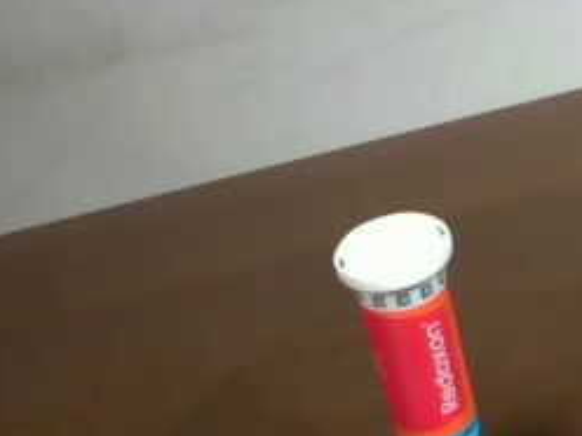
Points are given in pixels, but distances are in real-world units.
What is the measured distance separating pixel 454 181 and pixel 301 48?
0.562ft

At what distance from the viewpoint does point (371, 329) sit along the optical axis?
0.725 feet

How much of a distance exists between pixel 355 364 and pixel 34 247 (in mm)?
355

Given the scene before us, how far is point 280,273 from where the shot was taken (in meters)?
0.49

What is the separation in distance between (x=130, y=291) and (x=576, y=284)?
294 millimetres

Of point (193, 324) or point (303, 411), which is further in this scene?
point (193, 324)

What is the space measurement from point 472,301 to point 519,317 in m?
0.03

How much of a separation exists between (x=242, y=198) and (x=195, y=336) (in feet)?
0.57

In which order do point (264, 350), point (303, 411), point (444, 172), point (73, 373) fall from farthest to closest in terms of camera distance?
1. point (444, 172)
2. point (73, 373)
3. point (264, 350)
4. point (303, 411)

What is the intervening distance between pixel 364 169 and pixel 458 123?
3.70 inches

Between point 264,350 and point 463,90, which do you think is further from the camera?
point 463,90

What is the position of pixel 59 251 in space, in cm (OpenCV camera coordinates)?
(-17.9, 2.7, 62.0)

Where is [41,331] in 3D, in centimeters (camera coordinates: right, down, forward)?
(-16.2, 7.5, 51.7)

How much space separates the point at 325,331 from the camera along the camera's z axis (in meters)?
0.42

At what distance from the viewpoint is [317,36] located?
602 millimetres

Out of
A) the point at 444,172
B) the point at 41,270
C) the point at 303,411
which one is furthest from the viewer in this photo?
the point at 41,270

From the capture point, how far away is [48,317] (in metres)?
0.53

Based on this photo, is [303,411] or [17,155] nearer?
[303,411]

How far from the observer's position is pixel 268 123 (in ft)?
2.09

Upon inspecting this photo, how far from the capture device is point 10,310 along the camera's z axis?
0.56 meters

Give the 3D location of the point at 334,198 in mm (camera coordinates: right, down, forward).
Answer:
(33, -14, 561)

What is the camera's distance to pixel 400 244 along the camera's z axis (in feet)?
0.71

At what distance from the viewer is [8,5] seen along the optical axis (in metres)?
0.60
